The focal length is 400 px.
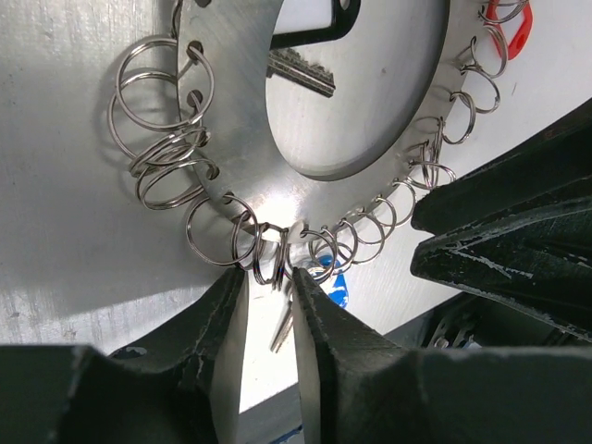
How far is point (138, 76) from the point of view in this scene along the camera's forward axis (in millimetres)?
98

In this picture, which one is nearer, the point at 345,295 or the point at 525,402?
the point at 525,402

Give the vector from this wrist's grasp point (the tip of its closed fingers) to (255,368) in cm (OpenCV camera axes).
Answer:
(-1.0, 5.6, 5.5)

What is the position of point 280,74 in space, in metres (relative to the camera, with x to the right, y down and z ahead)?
(-0.005, -0.046, 0.126)

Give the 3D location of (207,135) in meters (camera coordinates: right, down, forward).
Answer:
(-0.026, -0.025, 0.117)

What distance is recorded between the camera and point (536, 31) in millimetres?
211

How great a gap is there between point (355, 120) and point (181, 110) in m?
0.075

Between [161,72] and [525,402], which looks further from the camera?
[161,72]

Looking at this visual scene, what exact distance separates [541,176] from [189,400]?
0.135 m

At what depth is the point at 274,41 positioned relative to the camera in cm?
11.8

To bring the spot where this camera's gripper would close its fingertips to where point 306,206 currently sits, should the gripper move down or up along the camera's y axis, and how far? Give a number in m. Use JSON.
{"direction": "up", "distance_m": 0.024}

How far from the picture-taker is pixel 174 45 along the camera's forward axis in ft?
0.325

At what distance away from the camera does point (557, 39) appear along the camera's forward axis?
0.752ft

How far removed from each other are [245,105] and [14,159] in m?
0.062

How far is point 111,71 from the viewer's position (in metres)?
0.094

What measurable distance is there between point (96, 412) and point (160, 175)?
0.089 m

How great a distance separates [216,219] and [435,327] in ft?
0.897

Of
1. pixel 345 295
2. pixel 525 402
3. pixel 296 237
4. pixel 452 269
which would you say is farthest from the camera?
pixel 345 295

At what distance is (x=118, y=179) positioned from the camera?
0.108m

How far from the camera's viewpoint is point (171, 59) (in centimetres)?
10.2

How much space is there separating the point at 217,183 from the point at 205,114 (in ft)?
0.078

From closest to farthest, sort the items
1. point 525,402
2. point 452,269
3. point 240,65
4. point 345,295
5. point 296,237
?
point 525,402
point 240,65
point 452,269
point 296,237
point 345,295

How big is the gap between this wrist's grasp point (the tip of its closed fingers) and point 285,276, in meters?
0.026

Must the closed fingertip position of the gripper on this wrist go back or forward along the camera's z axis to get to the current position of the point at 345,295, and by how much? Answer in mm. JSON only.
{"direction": "forward", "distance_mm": 67}

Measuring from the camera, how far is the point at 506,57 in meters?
0.200

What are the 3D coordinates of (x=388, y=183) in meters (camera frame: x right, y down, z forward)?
(0.042, -0.018, 0.191)

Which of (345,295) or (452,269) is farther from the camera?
(345,295)
